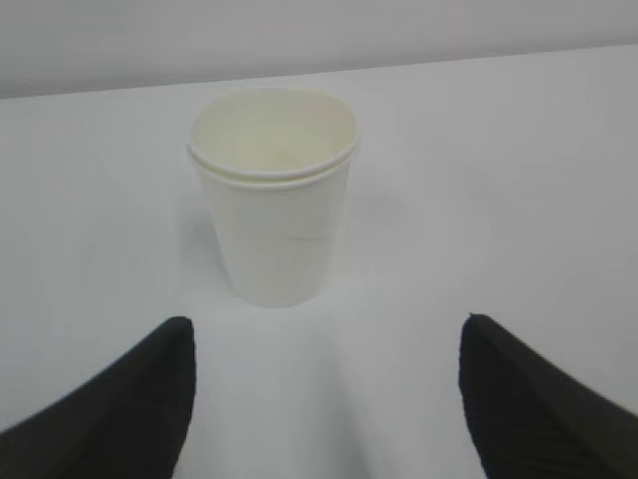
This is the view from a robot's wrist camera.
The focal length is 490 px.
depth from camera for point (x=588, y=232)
29.7 cm
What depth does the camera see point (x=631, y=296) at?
25.8 cm
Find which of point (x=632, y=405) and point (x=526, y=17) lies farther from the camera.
point (x=526, y=17)
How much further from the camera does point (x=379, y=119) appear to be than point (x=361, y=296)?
14.4 cm
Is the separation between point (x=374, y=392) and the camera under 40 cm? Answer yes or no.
yes
